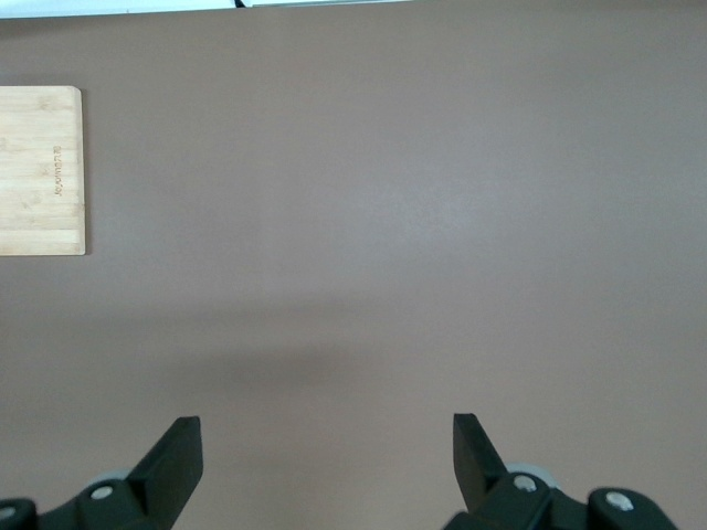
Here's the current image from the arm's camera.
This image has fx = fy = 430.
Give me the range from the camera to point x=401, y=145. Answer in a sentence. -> It's 60.6 cm away.
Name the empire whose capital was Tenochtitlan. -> The Aztec Empire
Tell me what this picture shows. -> Two black gripper fingers reach in from the bottom of the view over a mostly bare grayish-brown surface, with a light wooden board partly visible at the left edge.
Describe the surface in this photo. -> It is a smooth, plain, grayish-brown surface with a soft sheen.
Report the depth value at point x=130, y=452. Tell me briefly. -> 63.1 cm from the camera.
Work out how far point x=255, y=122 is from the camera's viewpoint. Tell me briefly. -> 60.8 cm.
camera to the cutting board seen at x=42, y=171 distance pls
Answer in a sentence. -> It's 60.2 cm away.
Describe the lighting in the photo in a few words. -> Soft and diffuse, with faint reflections
